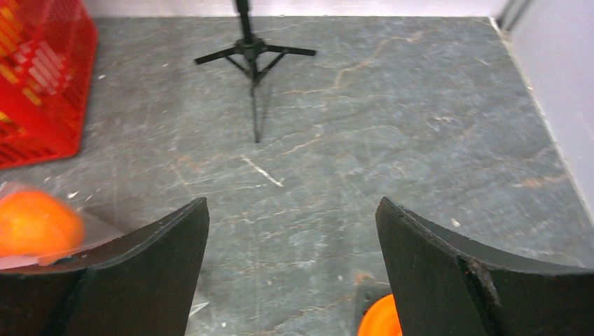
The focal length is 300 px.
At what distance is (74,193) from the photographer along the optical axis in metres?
0.365

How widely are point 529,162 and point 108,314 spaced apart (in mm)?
452

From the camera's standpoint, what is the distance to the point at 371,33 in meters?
0.500

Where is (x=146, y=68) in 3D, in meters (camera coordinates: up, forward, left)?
(0.157, 0.472, 0.234)

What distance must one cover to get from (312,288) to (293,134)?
0.636ft

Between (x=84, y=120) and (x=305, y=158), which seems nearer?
(x=305, y=158)

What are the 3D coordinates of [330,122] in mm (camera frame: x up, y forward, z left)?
(63, 409, -47)

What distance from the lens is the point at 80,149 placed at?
0.397 m

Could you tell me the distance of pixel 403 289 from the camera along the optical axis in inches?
4.42

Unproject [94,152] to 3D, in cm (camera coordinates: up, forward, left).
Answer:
(2.1, 39.5, 26.4)

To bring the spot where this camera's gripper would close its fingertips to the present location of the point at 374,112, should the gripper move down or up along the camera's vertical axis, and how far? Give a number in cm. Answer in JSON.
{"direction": "up", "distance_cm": 9.5}

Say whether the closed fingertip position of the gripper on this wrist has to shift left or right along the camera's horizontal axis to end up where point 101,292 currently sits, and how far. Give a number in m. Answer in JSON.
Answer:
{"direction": "left", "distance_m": 0.041}

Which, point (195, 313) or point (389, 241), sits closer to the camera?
point (389, 241)

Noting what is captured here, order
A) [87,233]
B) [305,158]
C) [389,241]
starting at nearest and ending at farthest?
[389,241]
[87,233]
[305,158]

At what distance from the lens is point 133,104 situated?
43.5 centimetres

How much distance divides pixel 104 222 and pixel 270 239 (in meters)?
0.191

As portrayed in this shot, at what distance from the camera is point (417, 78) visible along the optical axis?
1.466ft

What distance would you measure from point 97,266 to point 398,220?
99 mm

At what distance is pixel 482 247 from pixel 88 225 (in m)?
0.337

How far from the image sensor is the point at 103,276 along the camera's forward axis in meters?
0.067

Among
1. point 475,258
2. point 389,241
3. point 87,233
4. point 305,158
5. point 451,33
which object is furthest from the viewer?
point 451,33

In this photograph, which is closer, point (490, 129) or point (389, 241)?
point (389, 241)

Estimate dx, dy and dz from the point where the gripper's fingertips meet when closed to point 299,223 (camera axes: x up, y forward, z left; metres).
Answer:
(-0.045, 0.190, -0.006)

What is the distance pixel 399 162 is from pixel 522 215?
0.477ft

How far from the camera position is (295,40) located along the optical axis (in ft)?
1.621

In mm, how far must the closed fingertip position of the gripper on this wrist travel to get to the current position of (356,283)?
197

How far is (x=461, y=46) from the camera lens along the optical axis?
1.572ft
